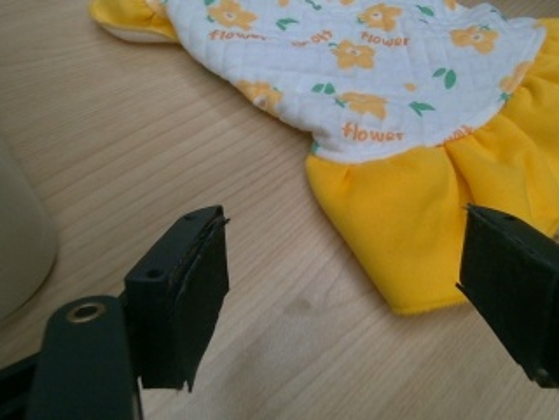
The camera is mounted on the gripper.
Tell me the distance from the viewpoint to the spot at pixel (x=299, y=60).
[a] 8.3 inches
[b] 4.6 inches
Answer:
a
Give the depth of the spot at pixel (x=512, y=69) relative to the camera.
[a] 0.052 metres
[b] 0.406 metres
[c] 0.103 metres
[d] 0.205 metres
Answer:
d
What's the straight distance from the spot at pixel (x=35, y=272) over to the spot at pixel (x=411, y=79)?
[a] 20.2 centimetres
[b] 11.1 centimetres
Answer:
a
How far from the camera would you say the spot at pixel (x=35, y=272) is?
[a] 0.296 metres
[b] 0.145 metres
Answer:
b
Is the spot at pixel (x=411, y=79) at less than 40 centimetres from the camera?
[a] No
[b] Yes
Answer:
b
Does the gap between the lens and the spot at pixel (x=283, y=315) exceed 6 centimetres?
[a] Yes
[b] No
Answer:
a
